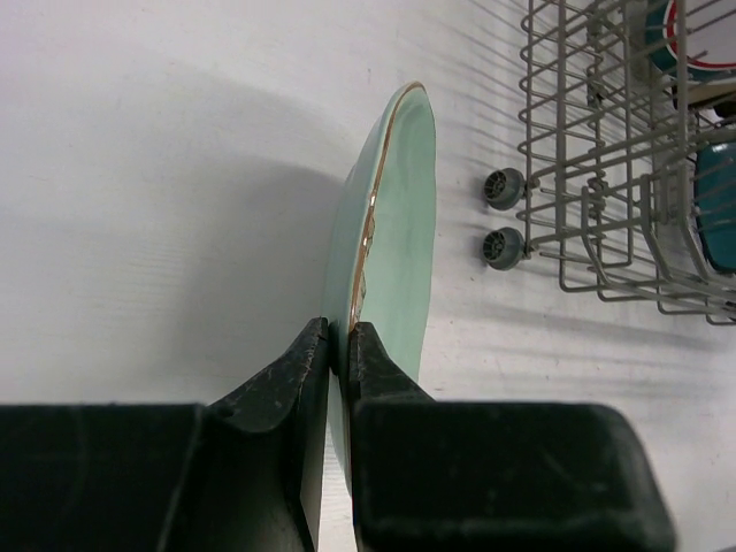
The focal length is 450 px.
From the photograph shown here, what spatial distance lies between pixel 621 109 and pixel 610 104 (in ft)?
0.083

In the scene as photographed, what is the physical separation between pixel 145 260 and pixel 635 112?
542 mm

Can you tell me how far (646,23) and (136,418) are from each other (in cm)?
65.1

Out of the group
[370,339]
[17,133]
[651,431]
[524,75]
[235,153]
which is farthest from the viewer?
[651,431]

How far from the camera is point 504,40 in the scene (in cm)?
43.4

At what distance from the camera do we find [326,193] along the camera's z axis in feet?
1.024

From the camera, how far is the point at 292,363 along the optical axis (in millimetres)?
102

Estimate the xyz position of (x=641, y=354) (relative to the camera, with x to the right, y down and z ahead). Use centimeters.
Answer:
(31.2, 8.2, 49.5)

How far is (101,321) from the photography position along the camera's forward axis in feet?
0.765

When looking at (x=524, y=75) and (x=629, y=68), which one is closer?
(x=524, y=75)

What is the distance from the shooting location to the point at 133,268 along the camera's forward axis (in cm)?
24.4

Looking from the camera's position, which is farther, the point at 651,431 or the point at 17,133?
the point at 651,431

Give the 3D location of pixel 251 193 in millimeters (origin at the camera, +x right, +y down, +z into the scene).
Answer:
(-68, -54, 284)

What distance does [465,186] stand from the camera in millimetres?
382

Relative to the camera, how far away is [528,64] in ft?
1.385

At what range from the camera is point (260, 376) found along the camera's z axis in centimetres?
9.6

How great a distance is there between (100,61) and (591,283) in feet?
1.489
